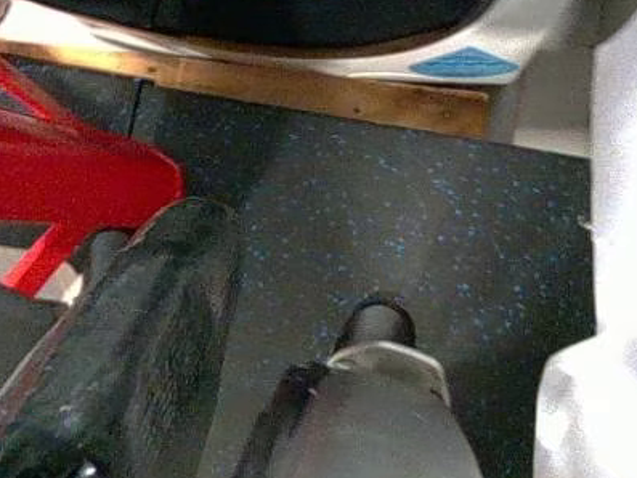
**Depth estimate for the spot at x=456, y=310, please. In cm, please.**
61.6 centimeters

**Which one's nearer, the spot at x=158, y=324 or the spot at x=377, y=141?**
the spot at x=158, y=324

**Let me check the distance from the spot at x=498, y=356 to the spot at x=456, y=310. In cm, please.**
5.7 centimeters

**How far from the camera would you say the spot at x=498, y=356 is? In cm, please.**
60.8 centimeters

**Which is at a greater distance from the camera, the spot at x=111, y=318 or the spot at x=329, y=193?**
the spot at x=329, y=193

**How far is the spot at x=467, y=132 from me, looking through this camera? In cm, please.**
68.2 centimeters

